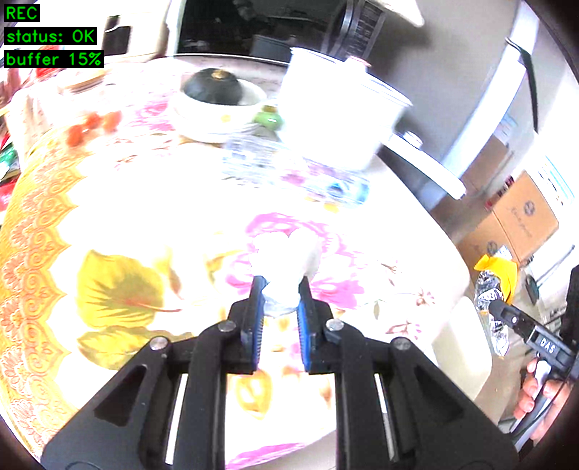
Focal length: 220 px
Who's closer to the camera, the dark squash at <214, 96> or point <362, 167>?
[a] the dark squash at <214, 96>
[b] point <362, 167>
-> a
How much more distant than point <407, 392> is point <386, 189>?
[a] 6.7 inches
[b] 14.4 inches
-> b
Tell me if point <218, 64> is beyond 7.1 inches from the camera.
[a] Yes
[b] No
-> a
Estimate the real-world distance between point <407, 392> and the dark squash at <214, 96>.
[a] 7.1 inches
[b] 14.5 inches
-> b
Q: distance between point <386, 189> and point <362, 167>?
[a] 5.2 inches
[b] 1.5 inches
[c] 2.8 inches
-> c
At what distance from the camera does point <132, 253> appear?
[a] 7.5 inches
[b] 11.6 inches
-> a
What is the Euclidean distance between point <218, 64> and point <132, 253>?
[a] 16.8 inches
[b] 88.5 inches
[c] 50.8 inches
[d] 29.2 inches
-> a
